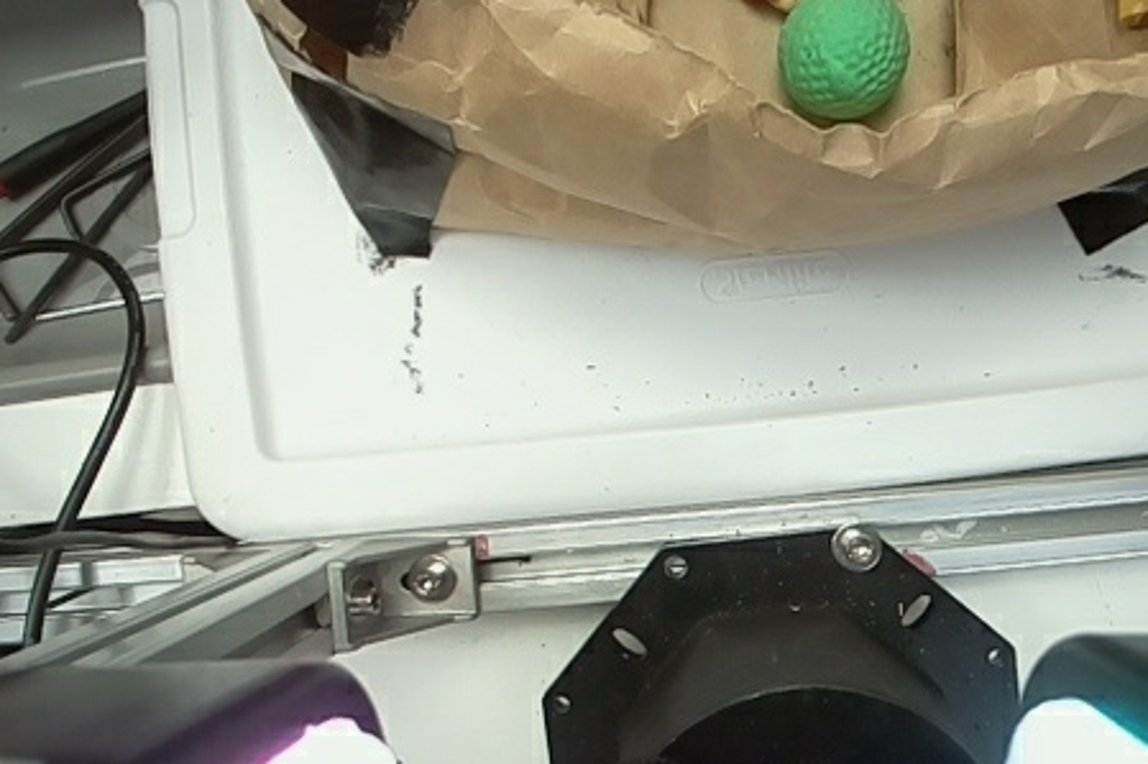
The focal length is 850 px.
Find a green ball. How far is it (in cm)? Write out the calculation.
Pixel: (850, 54)
Endpoints: (778, 52), (908, 52)
Size in pixels = 908 - 778 = 130 px
Real size ≈ 4.0 cm
Distance from the camera = focal length * real size / size in pixels = 850 * 4.0 / 130 = 26.2 cm
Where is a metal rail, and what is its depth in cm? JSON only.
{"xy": [972, 537], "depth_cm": 28.1}
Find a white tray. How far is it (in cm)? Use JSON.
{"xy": [796, 356], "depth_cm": 28.0}
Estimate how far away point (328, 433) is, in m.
0.289
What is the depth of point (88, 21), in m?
0.361
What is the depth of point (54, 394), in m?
0.326
